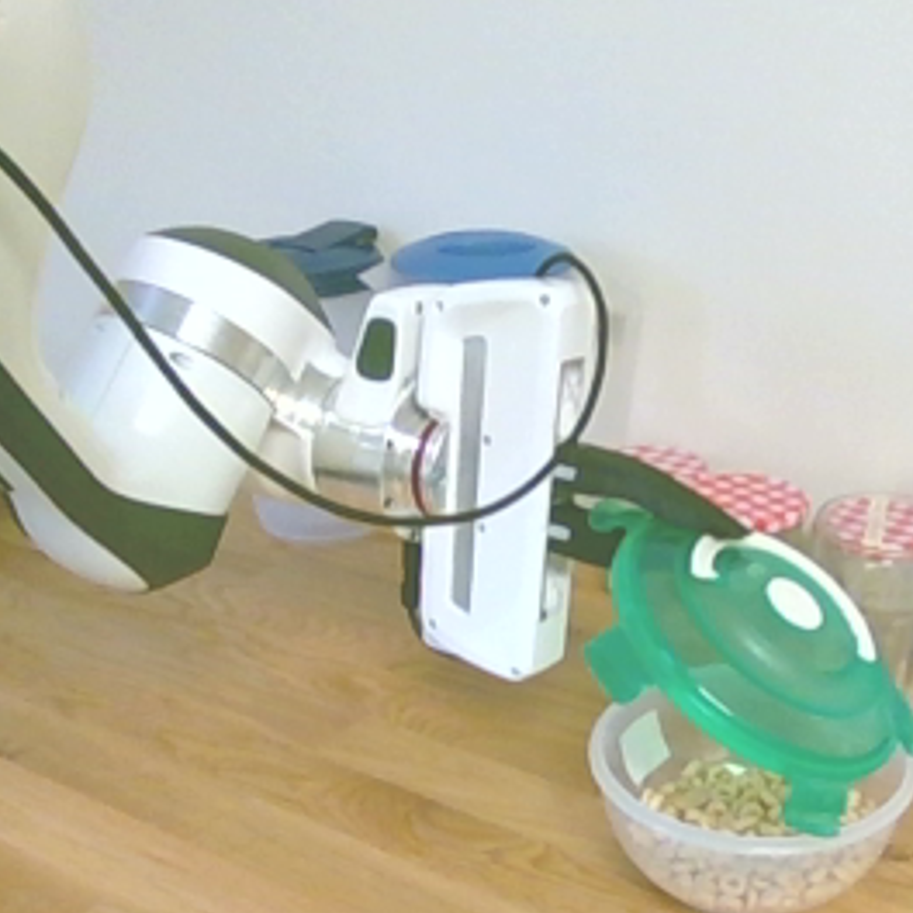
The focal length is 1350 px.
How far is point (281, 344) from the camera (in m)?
0.651
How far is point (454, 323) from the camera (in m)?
0.650
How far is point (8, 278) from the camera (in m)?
0.480
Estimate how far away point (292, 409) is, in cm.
68.4
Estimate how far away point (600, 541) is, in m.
0.660
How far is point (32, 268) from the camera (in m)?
0.489
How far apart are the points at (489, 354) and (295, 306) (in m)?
0.098
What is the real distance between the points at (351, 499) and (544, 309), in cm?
14.5
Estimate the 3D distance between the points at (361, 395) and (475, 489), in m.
0.073
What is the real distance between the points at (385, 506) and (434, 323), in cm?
9.5
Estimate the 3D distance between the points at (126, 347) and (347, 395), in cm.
10.8
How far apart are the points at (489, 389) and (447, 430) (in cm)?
3.4
